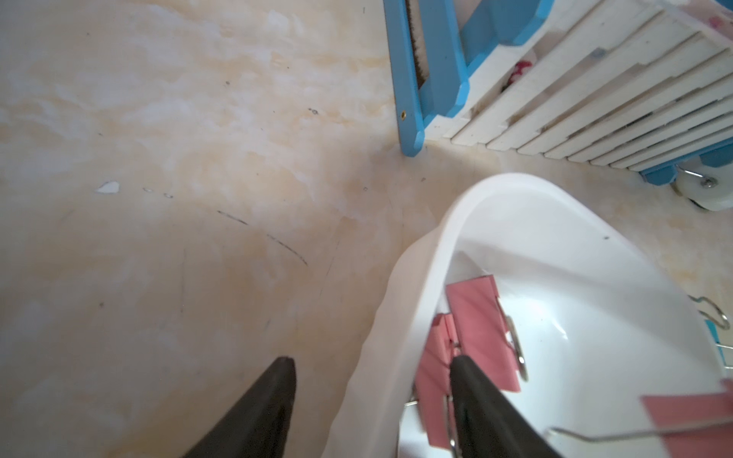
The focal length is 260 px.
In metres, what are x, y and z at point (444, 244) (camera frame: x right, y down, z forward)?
(0.024, 0.005, 0.079)

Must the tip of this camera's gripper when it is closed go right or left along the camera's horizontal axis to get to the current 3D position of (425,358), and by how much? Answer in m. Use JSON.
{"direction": "right", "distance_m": 0.028}

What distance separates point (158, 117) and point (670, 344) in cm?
27.4

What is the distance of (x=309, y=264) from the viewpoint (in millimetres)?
128

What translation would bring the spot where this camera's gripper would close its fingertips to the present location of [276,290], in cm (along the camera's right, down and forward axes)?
(-4.3, -2.2, 2.5)

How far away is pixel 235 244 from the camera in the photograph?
0.119 meters

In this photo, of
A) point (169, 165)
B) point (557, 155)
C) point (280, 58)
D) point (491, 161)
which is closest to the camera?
point (169, 165)

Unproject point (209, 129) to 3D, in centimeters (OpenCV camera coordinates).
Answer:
(-7.9, -4.5, 12.7)

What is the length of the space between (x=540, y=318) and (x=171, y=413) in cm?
20.1

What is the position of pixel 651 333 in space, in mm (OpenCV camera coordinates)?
(152, 54, 138)

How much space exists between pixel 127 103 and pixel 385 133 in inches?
5.13

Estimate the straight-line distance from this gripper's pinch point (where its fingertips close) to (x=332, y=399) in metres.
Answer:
0.036

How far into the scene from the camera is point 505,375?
0.122 m

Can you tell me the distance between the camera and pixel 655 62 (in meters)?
0.133

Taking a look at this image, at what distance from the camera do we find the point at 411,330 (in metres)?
0.069

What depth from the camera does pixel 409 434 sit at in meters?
0.122

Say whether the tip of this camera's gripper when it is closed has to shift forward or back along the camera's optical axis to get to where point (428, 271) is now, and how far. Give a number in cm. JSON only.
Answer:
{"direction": "back", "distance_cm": 2.0}

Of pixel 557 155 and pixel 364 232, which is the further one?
pixel 557 155

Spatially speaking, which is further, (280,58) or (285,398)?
(280,58)

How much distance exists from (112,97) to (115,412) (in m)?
0.122

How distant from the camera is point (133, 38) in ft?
0.410

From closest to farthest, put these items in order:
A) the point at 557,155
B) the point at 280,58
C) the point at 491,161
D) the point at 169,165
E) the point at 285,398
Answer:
the point at 285,398
the point at 169,165
the point at 280,58
the point at 491,161
the point at 557,155

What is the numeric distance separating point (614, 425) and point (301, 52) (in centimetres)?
27.2

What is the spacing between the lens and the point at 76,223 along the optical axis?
0.329 feet

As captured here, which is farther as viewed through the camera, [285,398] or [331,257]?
[331,257]

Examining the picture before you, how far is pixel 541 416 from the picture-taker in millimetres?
151

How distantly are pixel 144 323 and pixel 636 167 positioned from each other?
40.2cm
